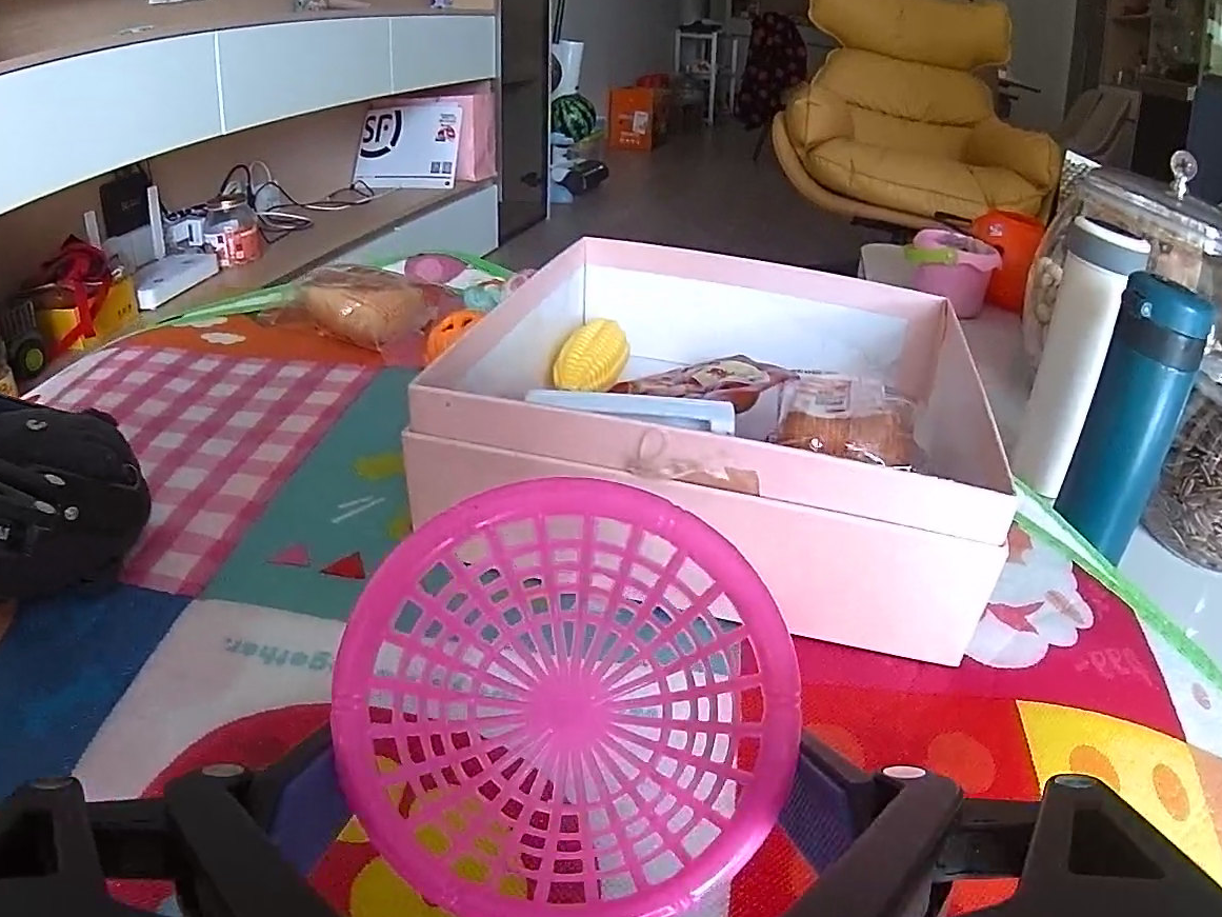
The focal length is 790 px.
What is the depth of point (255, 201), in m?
1.651
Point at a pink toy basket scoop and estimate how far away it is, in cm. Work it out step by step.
Position in the image: (571, 681)
Edge pixels: (378, 847), (752, 571)
Size in the image = sqrt((752 - 378)**2 + (847 - 571)**2) = 465 px
Real size ~ 7.1 cm
Distance = focal length * real size / size in the image = 790 * 7.1 / 465 = 12.1 cm
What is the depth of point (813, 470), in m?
0.220
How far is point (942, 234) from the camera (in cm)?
87.7
